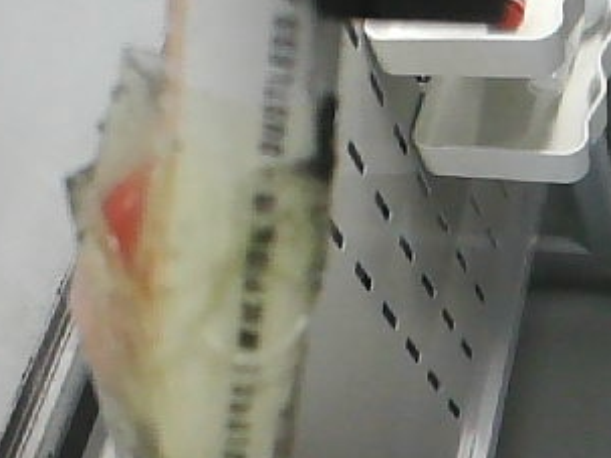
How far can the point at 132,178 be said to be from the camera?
0.084m

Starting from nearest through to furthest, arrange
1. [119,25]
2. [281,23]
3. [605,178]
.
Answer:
[281,23] < [119,25] < [605,178]

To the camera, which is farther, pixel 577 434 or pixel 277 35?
pixel 577 434

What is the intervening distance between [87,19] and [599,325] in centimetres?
92.3

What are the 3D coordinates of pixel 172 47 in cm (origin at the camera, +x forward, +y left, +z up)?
(7.9, 1.1, 1.4)

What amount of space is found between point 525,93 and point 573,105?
0.026m

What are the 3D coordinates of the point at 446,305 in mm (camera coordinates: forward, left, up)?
(590, -81, -45)

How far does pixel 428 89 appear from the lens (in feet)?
1.751

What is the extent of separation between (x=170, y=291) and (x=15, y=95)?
18.1 centimetres

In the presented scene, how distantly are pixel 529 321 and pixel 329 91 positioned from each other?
3.566 feet

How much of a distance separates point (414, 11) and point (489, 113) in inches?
18.27

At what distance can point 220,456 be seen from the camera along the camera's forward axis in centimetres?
8.8

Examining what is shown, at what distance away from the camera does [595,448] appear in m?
1.035

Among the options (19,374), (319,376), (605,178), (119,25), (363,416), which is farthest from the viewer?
(605,178)

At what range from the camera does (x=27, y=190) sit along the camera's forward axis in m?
0.252

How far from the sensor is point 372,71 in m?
0.474

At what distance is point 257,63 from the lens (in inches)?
3.03

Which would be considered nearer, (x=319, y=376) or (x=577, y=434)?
(x=319, y=376)

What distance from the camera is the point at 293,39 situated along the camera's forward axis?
77 mm

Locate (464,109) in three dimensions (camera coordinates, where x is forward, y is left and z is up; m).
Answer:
(0.532, -0.082, 0.062)

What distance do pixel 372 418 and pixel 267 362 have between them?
16.51 inches

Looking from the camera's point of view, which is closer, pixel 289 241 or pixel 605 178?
pixel 289 241

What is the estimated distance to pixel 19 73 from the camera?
248mm
